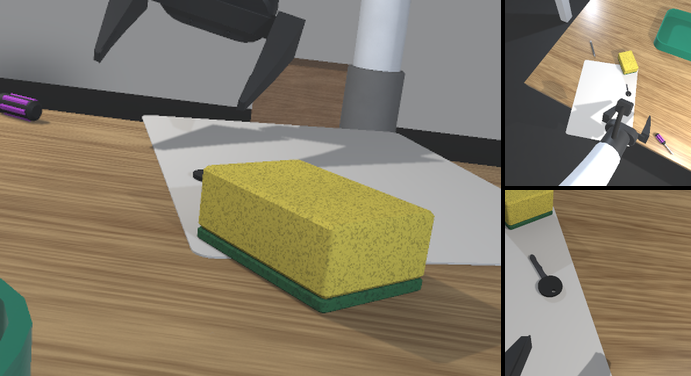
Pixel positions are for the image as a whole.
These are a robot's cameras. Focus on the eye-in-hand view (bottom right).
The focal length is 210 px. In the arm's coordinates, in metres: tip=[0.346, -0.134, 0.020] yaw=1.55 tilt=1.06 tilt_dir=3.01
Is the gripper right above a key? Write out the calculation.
Key: at (547, 281)
Where the gripper would land if lowered vertically: (598, 363)
Error right in the image ≈ -0.053 m
Error up in the image ≈ 0.072 m
Image right, in the arm's axes = (cos(yaw), sin(yaw)) = (cos(1.55), sin(1.55)) = (0.021, 1.000)
Image up, in the arm's axes = (-sin(yaw), cos(yaw)) = (-1.000, 0.021)
Move = error right × image right + error up × image up = -0.053 × (0.021, 1.000) + 0.072 × (-1.000, 0.021) = (-0.073, -0.051) m
Goal = tip + move = (0.346, -0.134) + (-0.073, -0.051) = (0.273, -0.185) m
Length of the move = √((-0.073)² + (-0.051)²) = 0.089 m
Lined up (within 0.02 m)? 0.089 ≥ 0.02, so no
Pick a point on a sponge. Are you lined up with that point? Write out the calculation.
Sponge: at (511, 191)
Where the gripper would land if lowered vertically: (598, 363)
Error right in the image ≈ -0.107 m
Error up in the image ≈ 0.166 m
Image right, in the arm's axes = (cos(yaw), sin(yaw)) = (cos(1.55), sin(1.55)) = (0.021, 1.000)
Image up, in the arm's axes = (-sin(yaw), cos(yaw)) = (-1.000, 0.021)
Move = error right × image right + error up × image up = -0.107 × (0.021, 1.000) + 0.166 × (-1.000, 0.021) = (-0.168, -0.104) m
Goal = tip + move = (0.346, -0.134) + (-0.168, -0.104) = (0.178, -0.238) m
Length of the move = √((-0.168)² + (-0.104)²) = 0.198 m
Lined up (within 0.02 m)? 0.198 ≥ 0.02, so no
